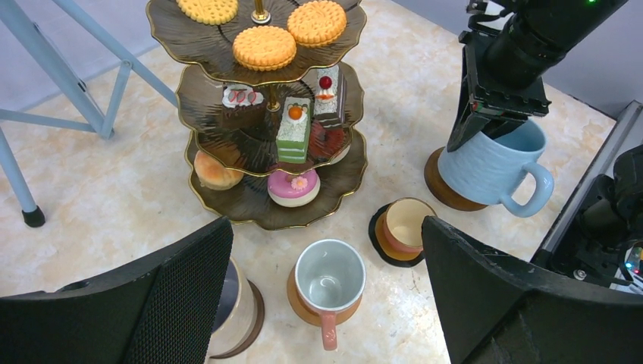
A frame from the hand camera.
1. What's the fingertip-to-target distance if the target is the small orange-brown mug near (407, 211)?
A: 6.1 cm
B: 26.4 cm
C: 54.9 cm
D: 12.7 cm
B
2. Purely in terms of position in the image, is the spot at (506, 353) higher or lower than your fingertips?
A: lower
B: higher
A
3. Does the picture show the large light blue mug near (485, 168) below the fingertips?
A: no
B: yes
A
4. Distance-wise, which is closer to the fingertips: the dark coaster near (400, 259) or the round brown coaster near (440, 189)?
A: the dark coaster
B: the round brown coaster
A
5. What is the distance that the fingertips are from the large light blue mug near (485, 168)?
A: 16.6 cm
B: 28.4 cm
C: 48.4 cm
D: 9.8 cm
B
